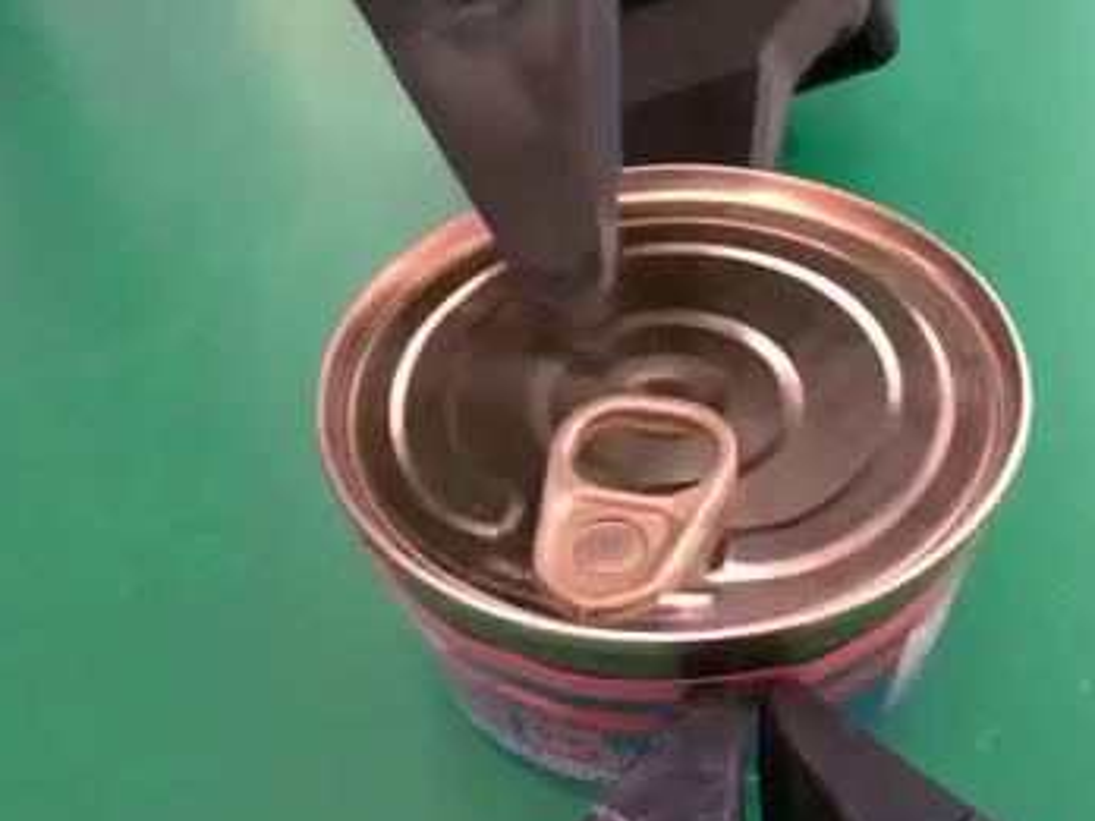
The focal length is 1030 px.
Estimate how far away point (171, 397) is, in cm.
19.0
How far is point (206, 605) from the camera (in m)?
0.158
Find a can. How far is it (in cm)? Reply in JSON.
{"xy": [668, 501], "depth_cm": 11.4}
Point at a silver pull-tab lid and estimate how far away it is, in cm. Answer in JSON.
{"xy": [621, 539], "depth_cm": 11.2}
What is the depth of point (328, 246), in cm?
22.0
